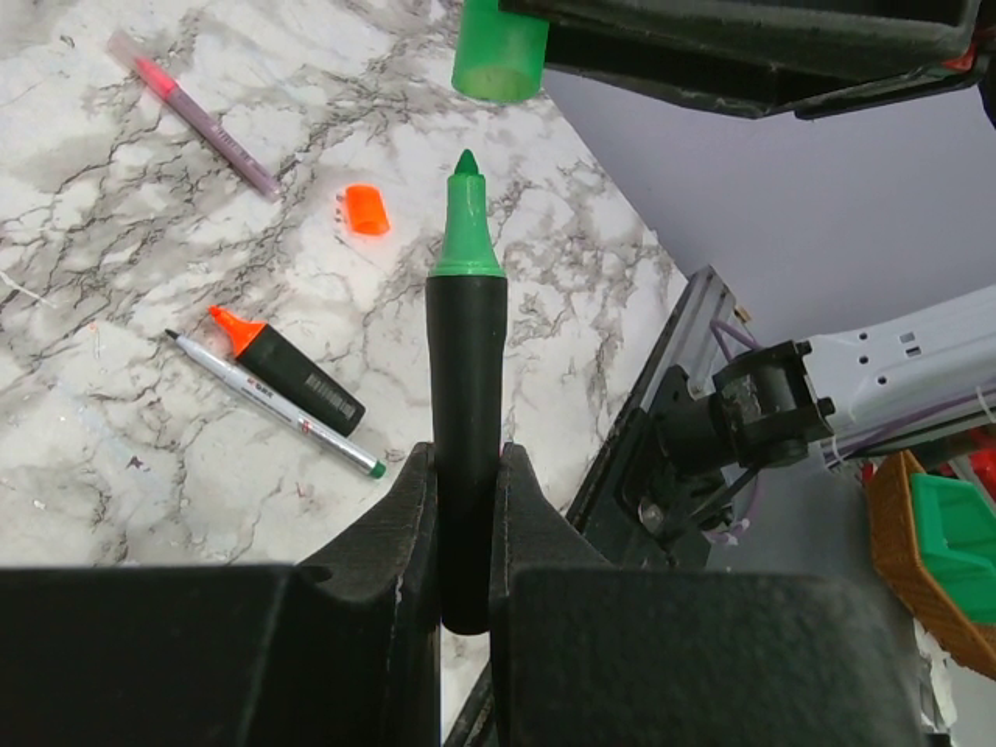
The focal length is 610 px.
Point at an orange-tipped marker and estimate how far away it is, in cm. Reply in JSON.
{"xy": [265, 350], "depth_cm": 32.3}
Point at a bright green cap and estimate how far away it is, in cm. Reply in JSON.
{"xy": [500, 61], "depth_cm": 10.4}
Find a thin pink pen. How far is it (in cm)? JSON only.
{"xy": [126, 50], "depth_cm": 35.7}
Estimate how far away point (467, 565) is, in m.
0.121
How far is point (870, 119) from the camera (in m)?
0.615
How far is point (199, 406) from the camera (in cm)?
30.5
